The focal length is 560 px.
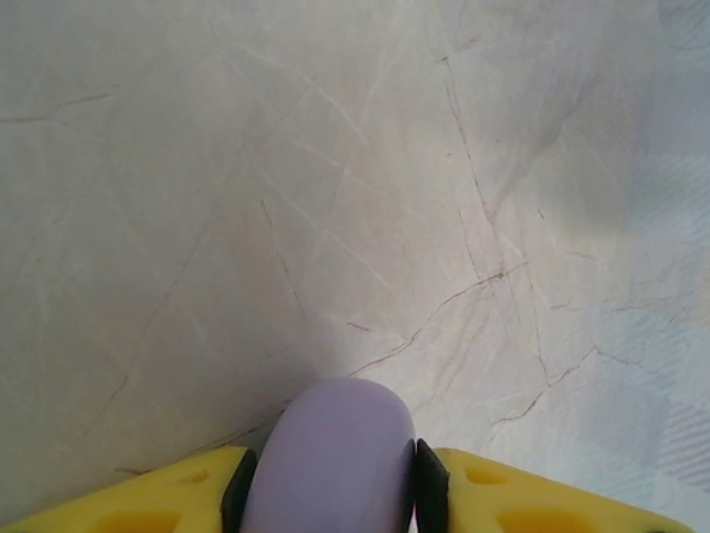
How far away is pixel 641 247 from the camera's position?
22.1 cm

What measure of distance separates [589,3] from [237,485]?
0.492 ft

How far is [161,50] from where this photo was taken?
7.0 centimetres

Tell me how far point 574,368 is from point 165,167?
0.541ft

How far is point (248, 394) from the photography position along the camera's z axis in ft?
0.301

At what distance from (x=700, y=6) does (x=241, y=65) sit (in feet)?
0.707

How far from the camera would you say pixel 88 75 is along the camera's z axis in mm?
65

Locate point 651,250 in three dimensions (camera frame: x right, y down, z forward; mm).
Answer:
(121, -7, 230)

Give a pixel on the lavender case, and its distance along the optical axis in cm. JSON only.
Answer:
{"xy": [324, 506], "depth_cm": 7.0}

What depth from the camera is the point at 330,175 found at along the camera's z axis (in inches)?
3.77

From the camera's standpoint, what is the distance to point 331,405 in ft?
0.269

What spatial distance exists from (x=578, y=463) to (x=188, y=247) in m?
0.194

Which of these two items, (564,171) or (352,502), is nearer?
(352,502)

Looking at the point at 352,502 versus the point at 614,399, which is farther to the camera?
the point at 614,399

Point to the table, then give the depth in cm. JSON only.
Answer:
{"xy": [173, 140], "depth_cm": 7.4}

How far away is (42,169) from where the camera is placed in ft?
0.207

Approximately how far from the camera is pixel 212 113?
77mm

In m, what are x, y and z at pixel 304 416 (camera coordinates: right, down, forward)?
(-0.007, 0.022, 0.080)

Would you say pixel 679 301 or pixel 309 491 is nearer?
pixel 309 491
